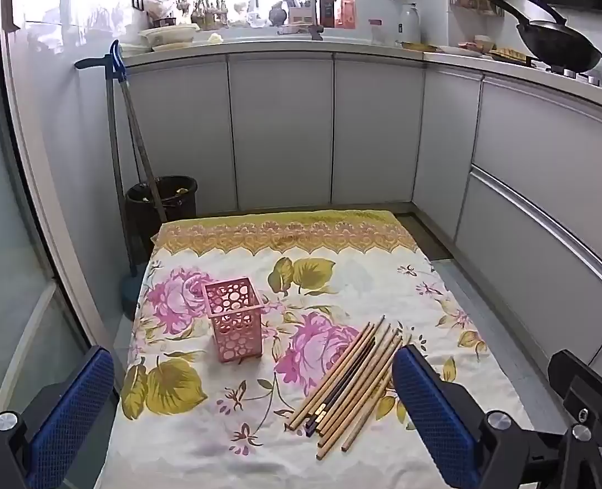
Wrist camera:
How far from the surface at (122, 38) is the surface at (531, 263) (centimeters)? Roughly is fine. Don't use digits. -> one hundred sixty-one centimetres
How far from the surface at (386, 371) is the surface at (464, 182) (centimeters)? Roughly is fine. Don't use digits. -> ninety-two centimetres
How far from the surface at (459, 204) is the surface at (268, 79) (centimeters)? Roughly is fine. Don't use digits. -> eighty-five centimetres
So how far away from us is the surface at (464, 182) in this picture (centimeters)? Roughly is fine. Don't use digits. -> one hundred fifteen centimetres
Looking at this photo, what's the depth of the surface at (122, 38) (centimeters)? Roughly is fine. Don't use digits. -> one hundred three centimetres
